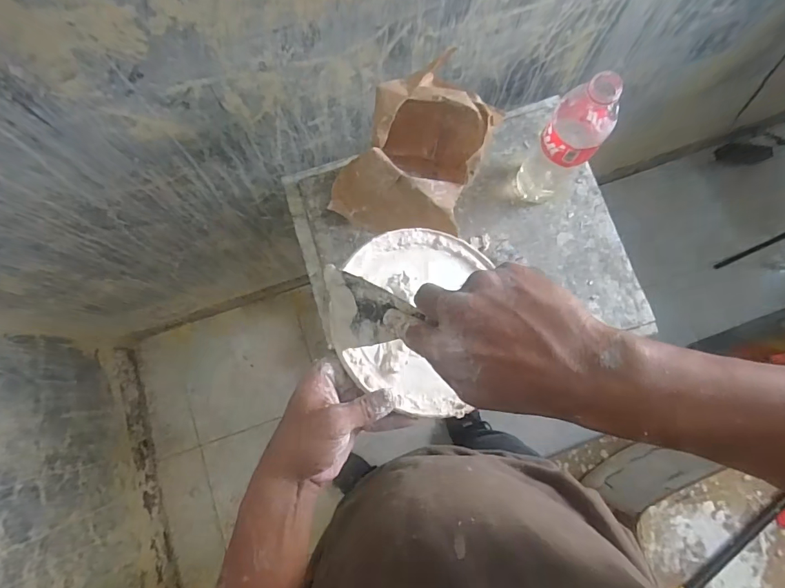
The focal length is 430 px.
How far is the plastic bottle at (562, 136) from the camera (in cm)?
52.6
